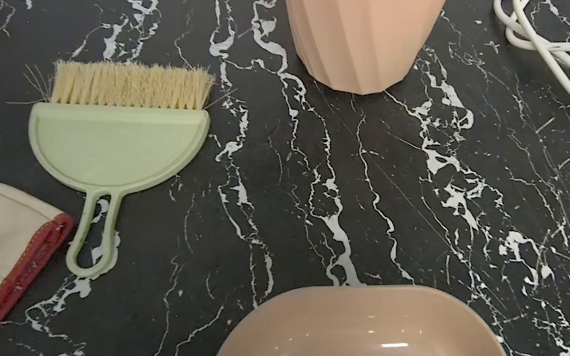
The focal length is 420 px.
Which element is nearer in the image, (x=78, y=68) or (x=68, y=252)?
(x=68, y=252)

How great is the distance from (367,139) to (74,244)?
0.21 m

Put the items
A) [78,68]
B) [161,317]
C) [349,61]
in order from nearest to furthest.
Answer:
1. [161,317]
2. [349,61]
3. [78,68]

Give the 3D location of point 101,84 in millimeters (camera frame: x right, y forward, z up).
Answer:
(-132, 355, 66)

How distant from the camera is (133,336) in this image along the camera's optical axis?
0.898 feet

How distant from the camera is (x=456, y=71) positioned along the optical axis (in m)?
0.37

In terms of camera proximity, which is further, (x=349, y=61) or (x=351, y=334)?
(x=349, y=61)

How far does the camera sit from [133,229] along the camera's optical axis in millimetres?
307

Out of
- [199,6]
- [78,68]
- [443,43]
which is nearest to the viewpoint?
[78,68]

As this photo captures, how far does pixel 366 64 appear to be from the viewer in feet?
1.02

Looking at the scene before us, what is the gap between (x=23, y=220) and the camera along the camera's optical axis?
0.30 meters

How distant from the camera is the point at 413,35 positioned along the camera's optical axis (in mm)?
296

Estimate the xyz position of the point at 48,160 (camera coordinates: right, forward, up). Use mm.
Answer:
(-155, 327, 11)

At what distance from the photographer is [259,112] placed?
13.84 inches

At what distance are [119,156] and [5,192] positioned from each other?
0.07 meters

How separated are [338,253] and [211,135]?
0.433 feet

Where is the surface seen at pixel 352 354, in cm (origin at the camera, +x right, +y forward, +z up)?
(3.6, 21.2, -8.5)

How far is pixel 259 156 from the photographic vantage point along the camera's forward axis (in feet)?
1.09

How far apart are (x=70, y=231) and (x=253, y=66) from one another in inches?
7.02

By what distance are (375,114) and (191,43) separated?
0.17 m

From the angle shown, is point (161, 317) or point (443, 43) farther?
point (443, 43)

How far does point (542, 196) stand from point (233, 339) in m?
0.26

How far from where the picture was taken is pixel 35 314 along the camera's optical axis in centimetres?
28.4
